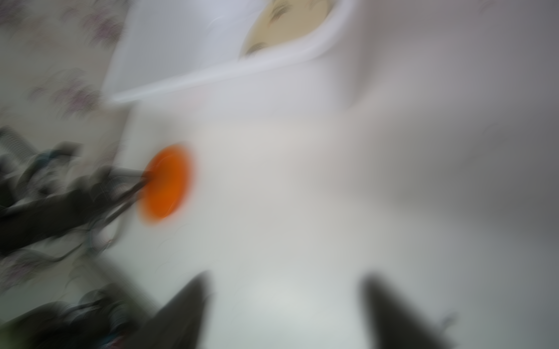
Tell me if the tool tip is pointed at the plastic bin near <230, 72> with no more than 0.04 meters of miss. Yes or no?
No
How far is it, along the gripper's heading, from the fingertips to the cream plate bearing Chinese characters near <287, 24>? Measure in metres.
Approx. 0.307 meters
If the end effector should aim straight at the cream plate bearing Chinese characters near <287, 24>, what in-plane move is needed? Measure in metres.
Right: 0.007 meters / up: 0.146 meters
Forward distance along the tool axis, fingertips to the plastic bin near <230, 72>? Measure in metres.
Approx. 0.136 meters
